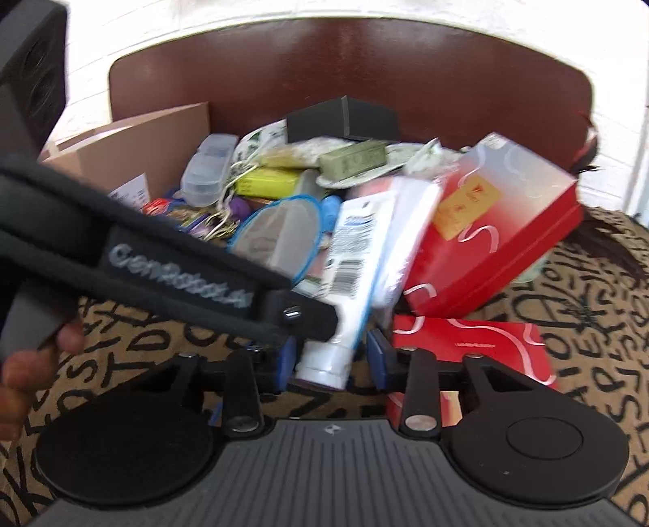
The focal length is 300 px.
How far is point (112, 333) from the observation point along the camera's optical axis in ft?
0.60

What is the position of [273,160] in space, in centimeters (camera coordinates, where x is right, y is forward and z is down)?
(-5.9, 29.1, -10.3)

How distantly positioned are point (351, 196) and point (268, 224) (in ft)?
0.24

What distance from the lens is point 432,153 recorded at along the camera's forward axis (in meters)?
0.23

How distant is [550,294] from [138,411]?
292 mm

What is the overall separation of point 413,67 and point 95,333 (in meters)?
0.47

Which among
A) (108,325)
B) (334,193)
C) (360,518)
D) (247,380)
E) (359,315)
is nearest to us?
(360,518)

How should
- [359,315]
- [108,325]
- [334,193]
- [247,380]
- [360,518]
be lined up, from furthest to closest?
[334,193] > [108,325] > [359,315] > [247,380] > [360,518]

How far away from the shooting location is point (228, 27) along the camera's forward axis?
13.33 inches

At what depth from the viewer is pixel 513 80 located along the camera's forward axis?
32.7 cm

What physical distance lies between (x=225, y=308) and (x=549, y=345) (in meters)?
0.22

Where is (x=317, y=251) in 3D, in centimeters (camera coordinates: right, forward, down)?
(-1.0, 21.1, -0.8)

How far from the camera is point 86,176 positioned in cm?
21.1

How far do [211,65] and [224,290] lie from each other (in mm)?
465

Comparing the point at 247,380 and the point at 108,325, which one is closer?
the point at 247,380

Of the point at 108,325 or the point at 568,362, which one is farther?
the point at 108,325

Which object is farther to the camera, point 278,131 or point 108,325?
point 278,131

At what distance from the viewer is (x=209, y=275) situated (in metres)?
0.07

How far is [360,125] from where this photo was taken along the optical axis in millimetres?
294

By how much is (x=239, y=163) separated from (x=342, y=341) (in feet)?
0.80

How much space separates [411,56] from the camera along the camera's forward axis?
13.37 inches

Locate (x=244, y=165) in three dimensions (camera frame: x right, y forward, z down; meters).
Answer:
(-0.096, 0.312, -0.107)

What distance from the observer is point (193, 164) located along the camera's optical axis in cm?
29.0
